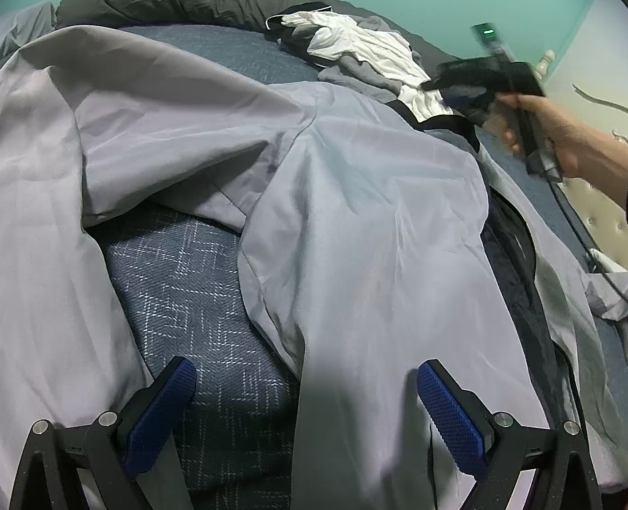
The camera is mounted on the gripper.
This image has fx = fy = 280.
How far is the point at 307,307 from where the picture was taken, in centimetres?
11.2

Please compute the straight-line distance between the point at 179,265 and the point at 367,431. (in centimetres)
11.6

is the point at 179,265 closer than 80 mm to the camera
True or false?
False

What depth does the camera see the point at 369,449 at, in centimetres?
9.2

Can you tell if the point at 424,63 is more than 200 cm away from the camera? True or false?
False

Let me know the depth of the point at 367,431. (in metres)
0.096

